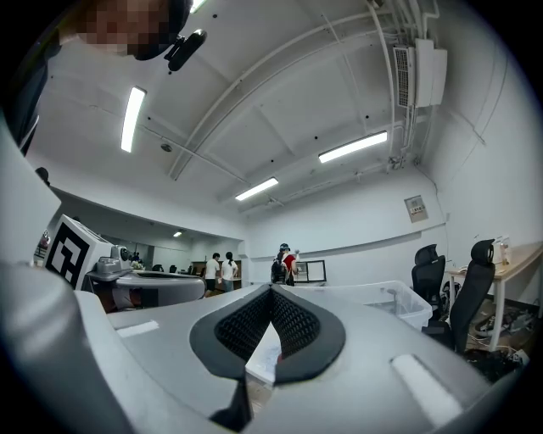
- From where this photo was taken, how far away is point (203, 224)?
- Along the camera's viewing axis, point (203, 224) is 3.42m out.
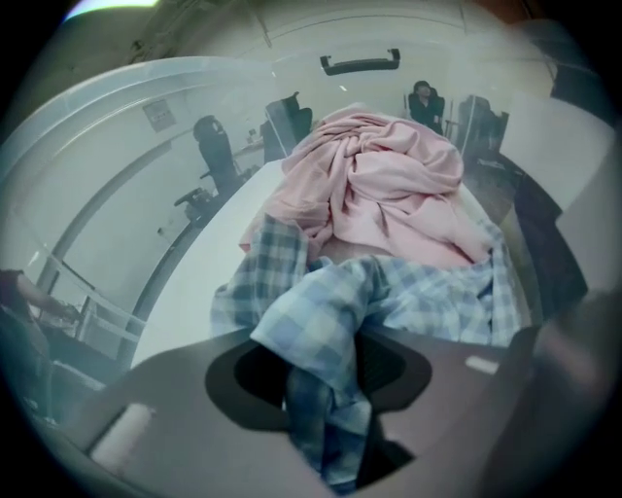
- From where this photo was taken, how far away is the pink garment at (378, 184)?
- Along the camera's viewing axis, the pink garment at (378, 184) is 0.18m out.
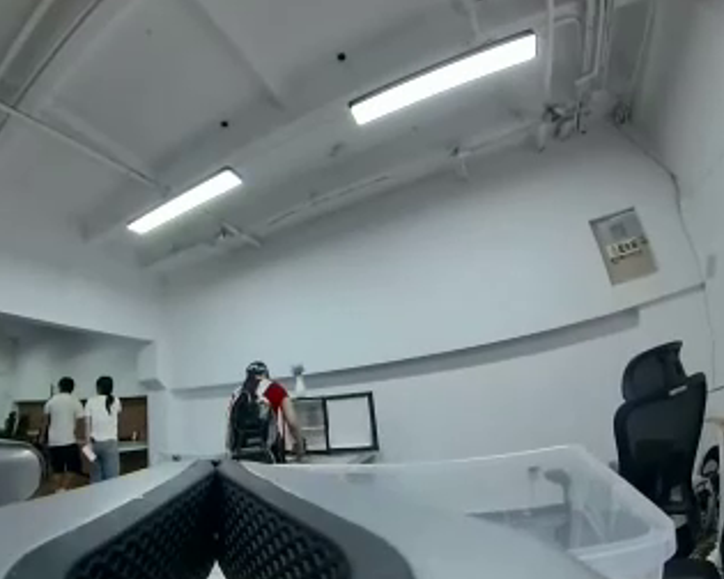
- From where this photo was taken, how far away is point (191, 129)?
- Along the camera's viewing axis, point (191, 129) is 2.50m out.
